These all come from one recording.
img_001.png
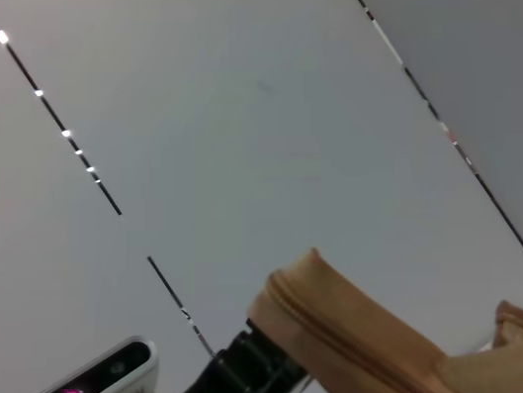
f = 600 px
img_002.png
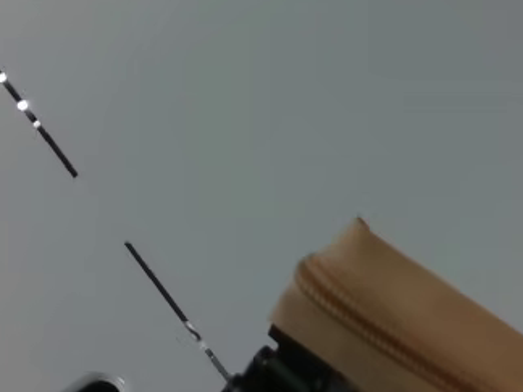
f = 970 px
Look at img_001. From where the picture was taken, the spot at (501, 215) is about seventy-nine centimetres away.
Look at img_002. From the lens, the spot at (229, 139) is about seventy-six centimetres away.
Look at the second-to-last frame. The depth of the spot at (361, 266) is seventy-seven centimetres.
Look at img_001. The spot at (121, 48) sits seventy-five centimetres from the camera.
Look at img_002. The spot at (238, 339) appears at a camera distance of seventy-six centimetres.
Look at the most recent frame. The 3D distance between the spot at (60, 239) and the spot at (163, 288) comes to nine centimetres.
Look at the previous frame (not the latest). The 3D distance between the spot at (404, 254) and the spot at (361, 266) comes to six centimetres.
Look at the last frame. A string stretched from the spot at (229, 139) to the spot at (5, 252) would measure nineteen centimetres.
